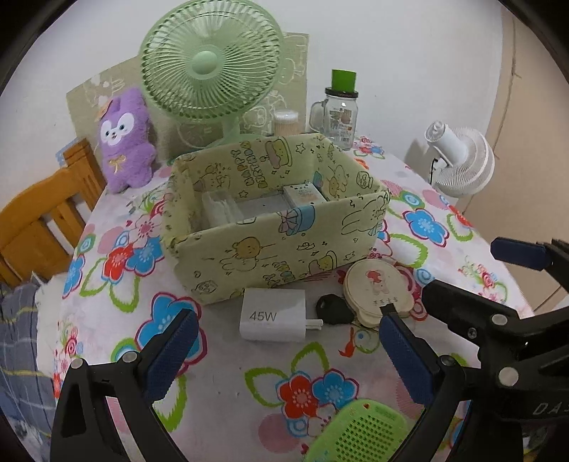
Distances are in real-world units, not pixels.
I want to know how far the spot at pixel column 203, row 198 is from the spot at pixel column 358, row 220. 16.5 cm
For this image, determine the depth of the spot at pixel column 203, row 198. 22.8 cm
What's the range from the camera to the spot at pixel column 177, row 164? 21.8 cm
what is distance of the spot at pixel column 376, row 245 to the camera 26.4 cm
